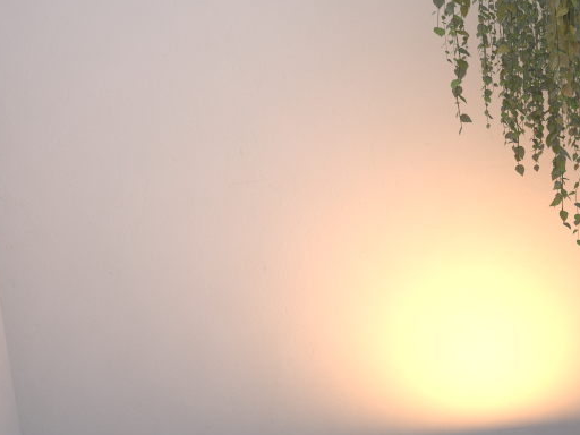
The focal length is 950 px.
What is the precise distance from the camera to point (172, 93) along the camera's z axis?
3.32 m

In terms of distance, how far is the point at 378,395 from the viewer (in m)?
3.21

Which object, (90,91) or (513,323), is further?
(90,91)

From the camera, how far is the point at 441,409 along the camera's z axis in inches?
124

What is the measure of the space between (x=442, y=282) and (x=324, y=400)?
0.55m

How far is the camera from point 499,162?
10.0ft

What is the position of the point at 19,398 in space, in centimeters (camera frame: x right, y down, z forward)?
(-83, 60, 353)

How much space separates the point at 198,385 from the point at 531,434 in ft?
3.63

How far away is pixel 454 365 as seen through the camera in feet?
10.3

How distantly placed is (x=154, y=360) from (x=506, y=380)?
1.15m

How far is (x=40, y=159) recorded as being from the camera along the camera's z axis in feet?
11.3

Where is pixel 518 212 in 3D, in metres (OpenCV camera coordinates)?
(0.70, -0.03, 3.04)

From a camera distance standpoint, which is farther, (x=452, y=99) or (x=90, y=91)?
(x=90, y=91)

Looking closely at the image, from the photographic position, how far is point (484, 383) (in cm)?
311

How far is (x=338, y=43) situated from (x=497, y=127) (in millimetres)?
556

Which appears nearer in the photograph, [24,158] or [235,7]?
[235,7]

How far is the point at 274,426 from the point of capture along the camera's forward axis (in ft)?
10.8

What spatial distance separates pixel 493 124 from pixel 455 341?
714mm

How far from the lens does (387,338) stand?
10.4 feet

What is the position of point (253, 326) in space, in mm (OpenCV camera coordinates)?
(-113, 357, 3303)

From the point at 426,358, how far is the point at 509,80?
983 mm
